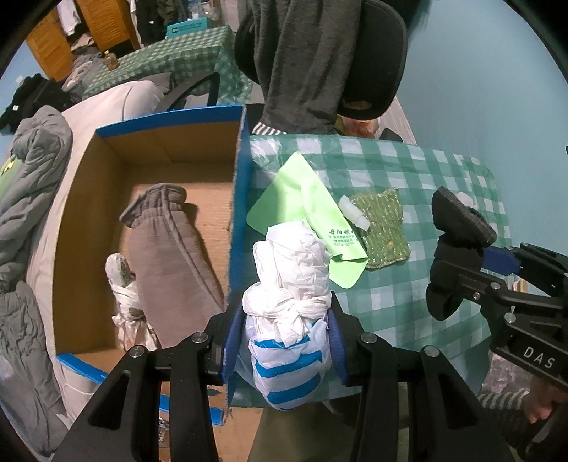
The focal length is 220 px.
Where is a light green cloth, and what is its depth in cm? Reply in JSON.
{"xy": [298, 199], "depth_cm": 29.1}
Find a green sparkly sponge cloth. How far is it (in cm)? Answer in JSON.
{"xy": [383, 227], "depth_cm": 27.5}
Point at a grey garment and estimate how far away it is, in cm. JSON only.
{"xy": [305, 57], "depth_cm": 40.4}
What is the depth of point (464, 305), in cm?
26.6
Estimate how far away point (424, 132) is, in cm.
62.0
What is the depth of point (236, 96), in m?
1.196
